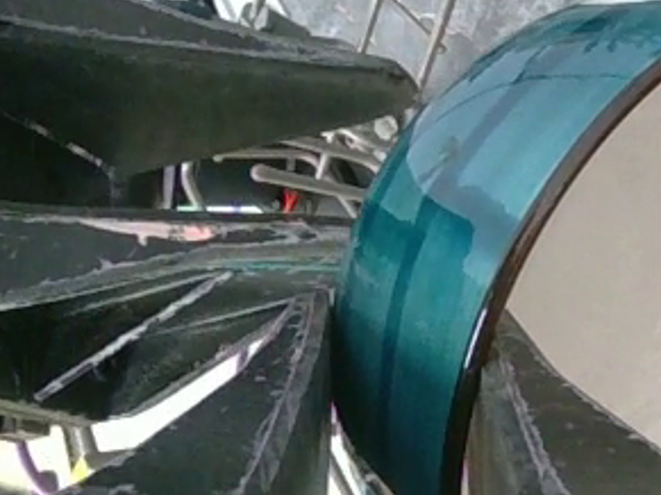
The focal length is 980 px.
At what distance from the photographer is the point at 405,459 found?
0.417 ft

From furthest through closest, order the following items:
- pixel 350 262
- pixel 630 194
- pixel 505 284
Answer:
1. pixel 630 194
2. pixel 350 262
3. pixel 505 284

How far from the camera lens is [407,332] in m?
0.13

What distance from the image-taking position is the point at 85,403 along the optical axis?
0.645 feet

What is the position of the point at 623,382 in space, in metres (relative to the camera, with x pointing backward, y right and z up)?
(-0.178, 0.054, -0.025)

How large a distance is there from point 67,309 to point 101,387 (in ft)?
0.06

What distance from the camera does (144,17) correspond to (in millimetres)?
183

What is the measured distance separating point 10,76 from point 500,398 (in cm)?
12.4

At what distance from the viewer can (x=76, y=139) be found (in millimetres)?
211

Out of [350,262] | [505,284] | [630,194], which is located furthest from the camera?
[630,194]

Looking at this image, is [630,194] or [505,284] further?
[630,194]

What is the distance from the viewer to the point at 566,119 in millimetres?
122

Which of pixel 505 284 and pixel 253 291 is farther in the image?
pixel 253 291

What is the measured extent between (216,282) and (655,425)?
3.37 inches

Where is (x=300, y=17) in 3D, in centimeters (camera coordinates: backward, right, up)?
(-53.7, -1.5, 12.7)

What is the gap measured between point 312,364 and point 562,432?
0.03 metres

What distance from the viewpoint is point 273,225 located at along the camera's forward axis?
18.0 centimetres

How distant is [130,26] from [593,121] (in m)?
0.10

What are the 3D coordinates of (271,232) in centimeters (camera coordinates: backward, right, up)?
(-17.9, -1.0, 0.3)

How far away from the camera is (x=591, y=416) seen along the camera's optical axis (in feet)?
0.31

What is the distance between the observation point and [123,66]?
0.600 feet
